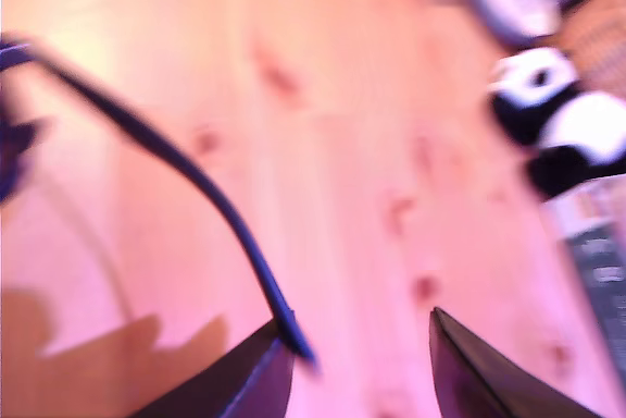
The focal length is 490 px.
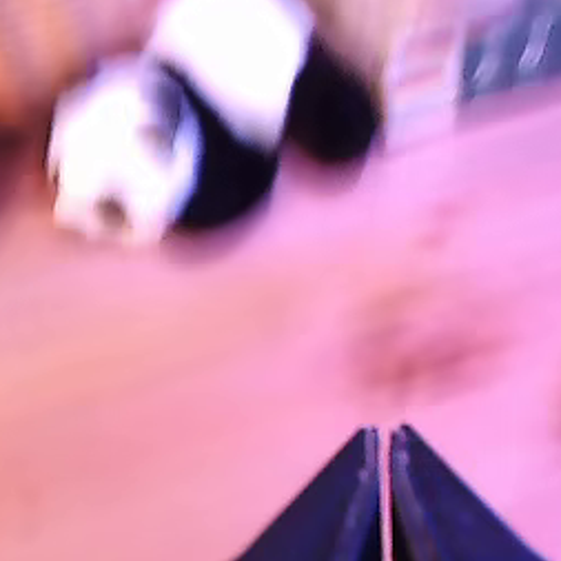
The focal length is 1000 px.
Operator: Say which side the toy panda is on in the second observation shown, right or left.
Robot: Left
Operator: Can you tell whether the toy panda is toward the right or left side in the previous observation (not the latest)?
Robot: Right
